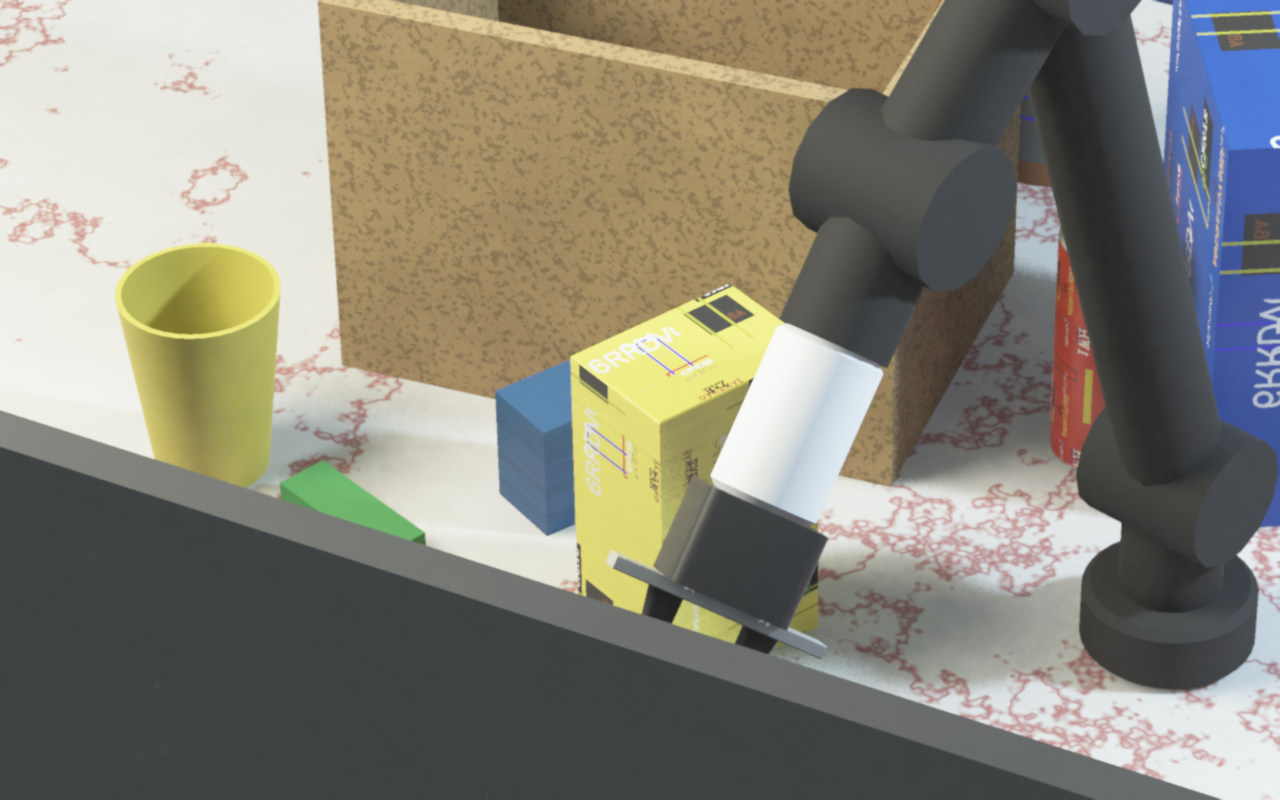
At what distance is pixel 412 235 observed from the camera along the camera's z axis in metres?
2.378

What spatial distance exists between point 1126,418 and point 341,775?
46.6 cm

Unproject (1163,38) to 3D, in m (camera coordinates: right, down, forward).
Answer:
(0.297, -0.205, 2.688)

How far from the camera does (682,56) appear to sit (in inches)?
97.97

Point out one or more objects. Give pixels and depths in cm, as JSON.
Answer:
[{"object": "cup", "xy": [204, 356], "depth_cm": 229.4}]

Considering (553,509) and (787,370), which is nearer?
(787,370)

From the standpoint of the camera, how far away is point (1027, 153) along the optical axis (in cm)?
255.8

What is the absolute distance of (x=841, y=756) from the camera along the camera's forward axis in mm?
1707

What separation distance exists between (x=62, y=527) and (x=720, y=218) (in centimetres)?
54.4

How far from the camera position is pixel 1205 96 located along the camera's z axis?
224.7 cm

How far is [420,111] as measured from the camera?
91.75 inches

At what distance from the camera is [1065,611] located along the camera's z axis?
7.458 ft

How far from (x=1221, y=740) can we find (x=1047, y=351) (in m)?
0.316

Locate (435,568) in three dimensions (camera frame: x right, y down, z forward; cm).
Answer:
(-7.6, 6.3, 176.9)

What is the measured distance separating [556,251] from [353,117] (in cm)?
12.1

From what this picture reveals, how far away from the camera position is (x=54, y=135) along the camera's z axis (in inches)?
103.38

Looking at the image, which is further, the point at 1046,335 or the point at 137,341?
the point at 1046,335

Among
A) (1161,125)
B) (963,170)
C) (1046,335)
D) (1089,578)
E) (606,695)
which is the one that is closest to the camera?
(606,695)
